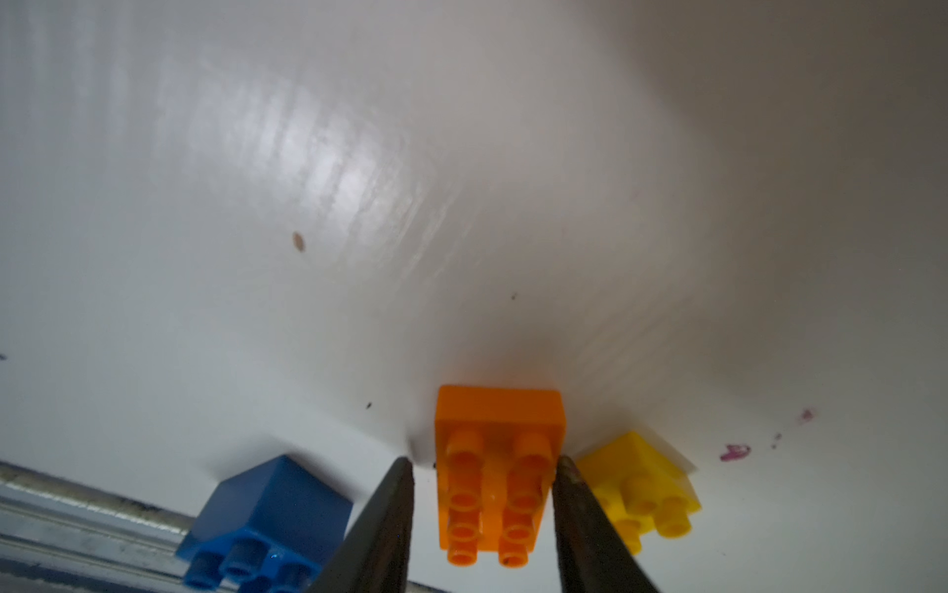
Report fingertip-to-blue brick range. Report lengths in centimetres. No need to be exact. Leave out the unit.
6

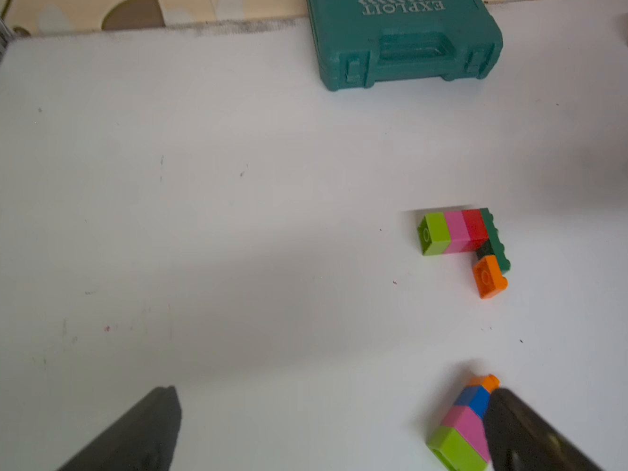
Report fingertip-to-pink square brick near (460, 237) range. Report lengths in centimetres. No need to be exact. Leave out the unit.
25

